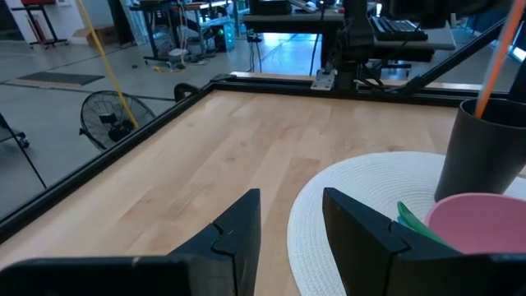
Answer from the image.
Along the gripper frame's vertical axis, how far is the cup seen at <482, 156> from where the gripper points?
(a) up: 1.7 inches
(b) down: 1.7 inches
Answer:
b
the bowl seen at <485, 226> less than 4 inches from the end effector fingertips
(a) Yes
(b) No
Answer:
b
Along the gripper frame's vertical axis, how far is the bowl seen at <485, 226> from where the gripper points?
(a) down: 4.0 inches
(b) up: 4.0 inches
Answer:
a
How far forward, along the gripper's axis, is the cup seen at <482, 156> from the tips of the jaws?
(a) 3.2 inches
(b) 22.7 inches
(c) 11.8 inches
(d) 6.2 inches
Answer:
d
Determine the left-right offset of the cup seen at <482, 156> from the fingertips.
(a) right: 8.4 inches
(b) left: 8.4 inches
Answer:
a
